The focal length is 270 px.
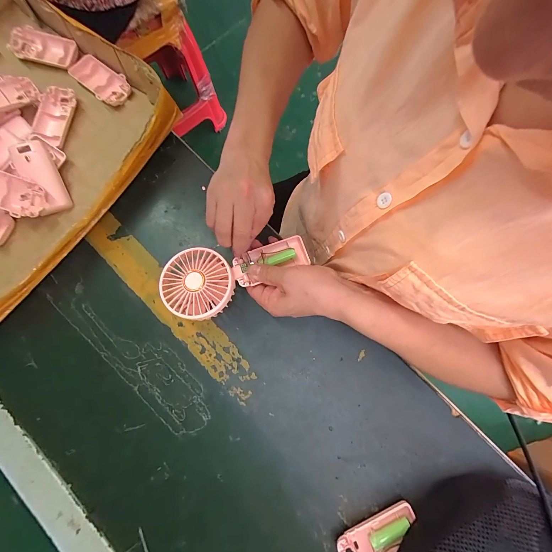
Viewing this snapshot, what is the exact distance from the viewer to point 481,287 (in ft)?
0.63

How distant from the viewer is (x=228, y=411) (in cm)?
34.1

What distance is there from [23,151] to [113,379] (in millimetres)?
313

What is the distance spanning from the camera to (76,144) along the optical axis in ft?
1.29

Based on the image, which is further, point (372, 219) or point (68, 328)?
point (68, 328)

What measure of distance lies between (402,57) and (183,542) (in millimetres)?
509

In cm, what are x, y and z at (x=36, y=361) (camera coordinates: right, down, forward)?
(-29.9, 10.6, 34.1)

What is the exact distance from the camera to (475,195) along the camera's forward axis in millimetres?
177

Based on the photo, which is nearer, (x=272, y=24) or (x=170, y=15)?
(x=272, y=24)

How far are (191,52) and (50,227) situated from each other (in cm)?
79.8

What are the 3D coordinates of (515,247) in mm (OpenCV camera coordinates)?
(149, -18, 171)

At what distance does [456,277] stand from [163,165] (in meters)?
0.40

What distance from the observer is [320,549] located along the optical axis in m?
0.32

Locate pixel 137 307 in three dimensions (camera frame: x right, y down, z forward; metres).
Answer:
(-0.184, 0.042, 0.365)

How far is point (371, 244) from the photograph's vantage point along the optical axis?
24.7 centimetres

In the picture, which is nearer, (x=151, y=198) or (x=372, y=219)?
(x=372, y=219)

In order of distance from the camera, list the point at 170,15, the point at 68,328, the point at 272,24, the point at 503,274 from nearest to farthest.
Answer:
1. the point at 503,274
2. the point at 272,24
3. the point at 68,328
4. the point at 170,15

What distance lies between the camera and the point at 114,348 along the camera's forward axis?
1.151 feet

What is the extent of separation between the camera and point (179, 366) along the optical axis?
35.1cm

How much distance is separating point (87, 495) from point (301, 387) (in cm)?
27.5

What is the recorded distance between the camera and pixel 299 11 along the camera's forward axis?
0.29 metres

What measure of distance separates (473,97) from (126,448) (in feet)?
1.52

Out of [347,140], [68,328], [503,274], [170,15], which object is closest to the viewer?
[503,274]
